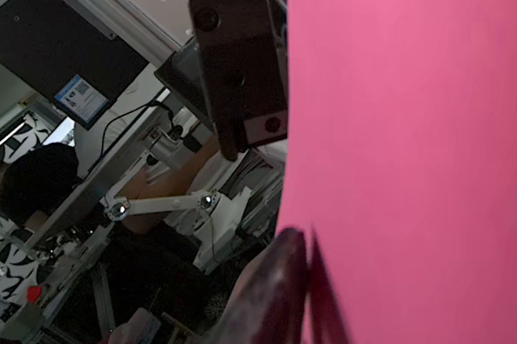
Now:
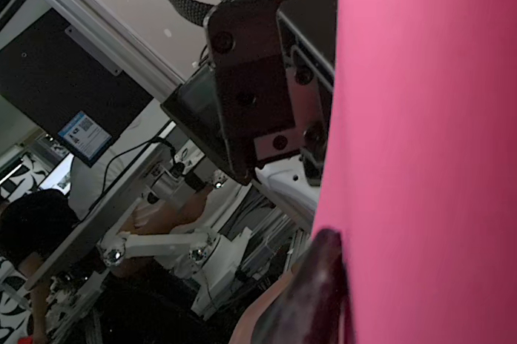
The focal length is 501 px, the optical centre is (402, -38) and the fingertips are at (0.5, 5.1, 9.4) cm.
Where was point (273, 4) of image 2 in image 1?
out of view
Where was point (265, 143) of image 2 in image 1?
[257, 125]
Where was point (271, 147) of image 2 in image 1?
[263, 130]
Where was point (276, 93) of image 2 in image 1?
[267, 73]
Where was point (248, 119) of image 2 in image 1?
[236, 101]
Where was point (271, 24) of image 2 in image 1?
[260, 0]
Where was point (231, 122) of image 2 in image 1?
[218, 105]
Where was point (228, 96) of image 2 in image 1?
[214, 77]
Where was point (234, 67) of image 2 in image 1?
[220, 46]
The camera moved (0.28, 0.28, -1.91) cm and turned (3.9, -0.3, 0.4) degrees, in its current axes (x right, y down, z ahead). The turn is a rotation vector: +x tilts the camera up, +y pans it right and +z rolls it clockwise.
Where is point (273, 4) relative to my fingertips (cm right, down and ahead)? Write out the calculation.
In image 1: out of view, so can't triangulate
Estimated depth ≈ 18.6 cm
Right of the camera ≈ -4.8 cm
Down from the camera ≈ 1.4 cm
From the fingertips = (right, down, depth) − fingertips = (-4.8, 1.4, 18.6) − (0.5, 5.1, 9.4) = (-5.3, -3.7, 9.2) cm
Is that point where the fingertips would close? no
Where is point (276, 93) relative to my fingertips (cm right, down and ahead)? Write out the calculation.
In image 1: (267, 73)
Lens distortion: small, but non-square pixels can throw off triangulation
Estimated depth ≈ 19.4 cm
Right of the camera ≈ -4.9 cm
Down from the camera ≈ 4.7 cm
From the fingertips = (right, down, depth) − fingertips = (-4.9, 4.7, 19.4) − (0.5, 5.1, 9.4) = (-5.4, -0.4, 10.0) cm
Is that point where the fingertips would close? no
